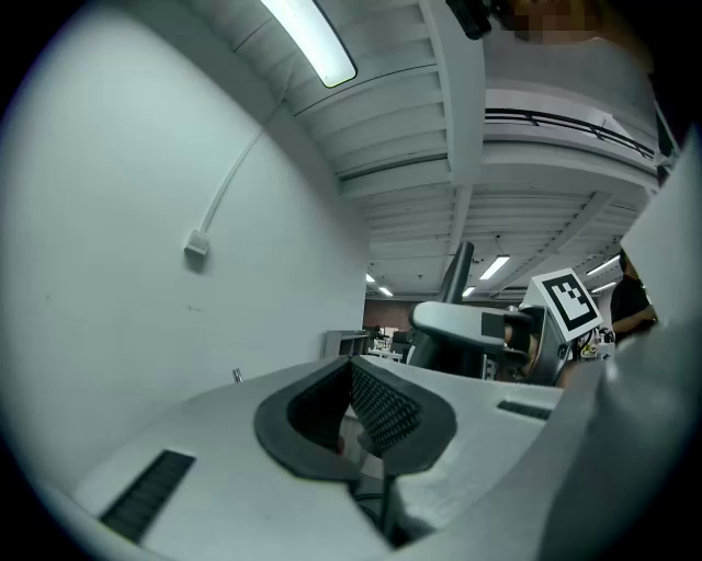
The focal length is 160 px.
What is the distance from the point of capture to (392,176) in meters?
1.42

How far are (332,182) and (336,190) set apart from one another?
0.09 m

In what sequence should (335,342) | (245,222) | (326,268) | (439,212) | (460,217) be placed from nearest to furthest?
1. (245,222)
2. (335,342)
3. (326,268)
4. (460,217)
5. (439,212)

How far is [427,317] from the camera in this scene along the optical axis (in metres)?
0.13

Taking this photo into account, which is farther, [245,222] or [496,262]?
[496,262]

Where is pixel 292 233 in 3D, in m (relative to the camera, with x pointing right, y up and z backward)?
(-0.395, 0.305, -1.075)

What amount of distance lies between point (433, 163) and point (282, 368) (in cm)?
209.1

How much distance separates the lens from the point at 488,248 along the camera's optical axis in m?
2.55

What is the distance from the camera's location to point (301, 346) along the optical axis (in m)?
1.13

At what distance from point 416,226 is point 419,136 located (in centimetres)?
142.0

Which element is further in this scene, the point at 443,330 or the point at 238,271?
the point at 238,271

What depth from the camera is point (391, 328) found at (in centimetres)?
509.3

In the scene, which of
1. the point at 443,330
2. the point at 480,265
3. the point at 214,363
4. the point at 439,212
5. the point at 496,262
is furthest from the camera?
the point at 480,265

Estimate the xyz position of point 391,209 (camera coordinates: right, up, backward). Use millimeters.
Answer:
(549, 927, -2098)

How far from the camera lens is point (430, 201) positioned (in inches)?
71.43

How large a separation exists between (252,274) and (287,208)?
51.1 cm

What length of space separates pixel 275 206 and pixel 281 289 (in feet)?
1.73

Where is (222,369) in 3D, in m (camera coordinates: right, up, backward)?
(-0.611, -0.438, -0.614)

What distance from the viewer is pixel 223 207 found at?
0.64 metres

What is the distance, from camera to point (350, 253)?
1.90 metres

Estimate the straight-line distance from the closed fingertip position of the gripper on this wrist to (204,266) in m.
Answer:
0.80

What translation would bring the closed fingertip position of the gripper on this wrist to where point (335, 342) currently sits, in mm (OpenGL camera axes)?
(-130, -467, -1178)

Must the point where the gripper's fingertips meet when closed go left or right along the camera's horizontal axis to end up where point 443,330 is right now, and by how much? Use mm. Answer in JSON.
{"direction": "right", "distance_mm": 66}

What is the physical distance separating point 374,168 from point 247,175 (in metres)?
1.24

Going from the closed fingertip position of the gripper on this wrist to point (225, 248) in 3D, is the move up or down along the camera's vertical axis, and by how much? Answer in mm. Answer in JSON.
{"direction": "up", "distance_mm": 197}

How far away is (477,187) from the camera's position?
145.8 cm

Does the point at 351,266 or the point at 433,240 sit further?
the point at 433,240
